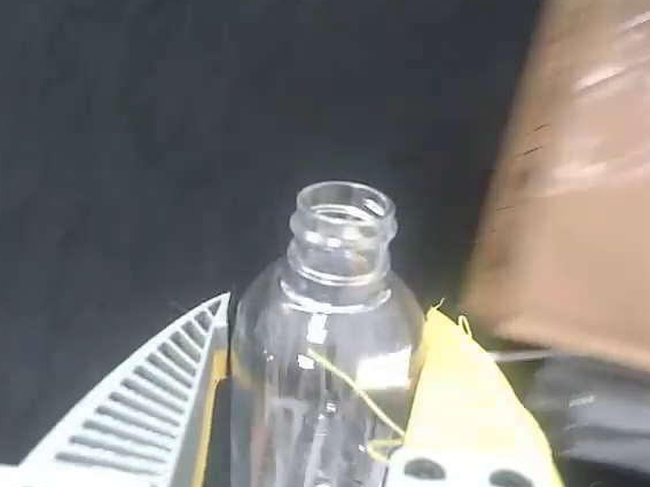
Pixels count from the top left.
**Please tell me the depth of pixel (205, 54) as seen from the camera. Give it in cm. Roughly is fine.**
approx. 25 cm

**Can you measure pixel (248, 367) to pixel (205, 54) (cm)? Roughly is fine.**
approx. 18 cm

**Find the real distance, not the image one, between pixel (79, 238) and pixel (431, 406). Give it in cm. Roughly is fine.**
approx. 20 cm

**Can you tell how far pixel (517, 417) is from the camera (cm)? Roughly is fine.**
approx. 9 cm

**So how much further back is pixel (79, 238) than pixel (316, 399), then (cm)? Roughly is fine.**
approx. 13 cm

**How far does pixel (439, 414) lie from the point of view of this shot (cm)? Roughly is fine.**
approx. 9 cm

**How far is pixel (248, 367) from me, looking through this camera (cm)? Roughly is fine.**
approx. 12 cm

